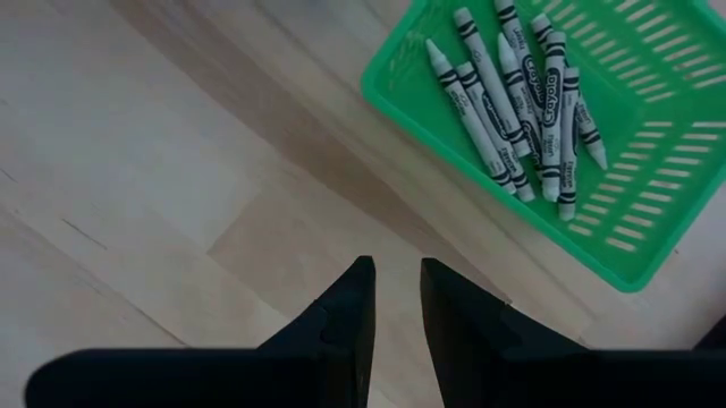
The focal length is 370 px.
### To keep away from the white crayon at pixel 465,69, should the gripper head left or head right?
left

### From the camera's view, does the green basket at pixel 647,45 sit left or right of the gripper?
right

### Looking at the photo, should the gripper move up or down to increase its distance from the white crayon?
down

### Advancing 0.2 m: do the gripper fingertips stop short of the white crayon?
no

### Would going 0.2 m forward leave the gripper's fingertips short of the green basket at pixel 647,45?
no

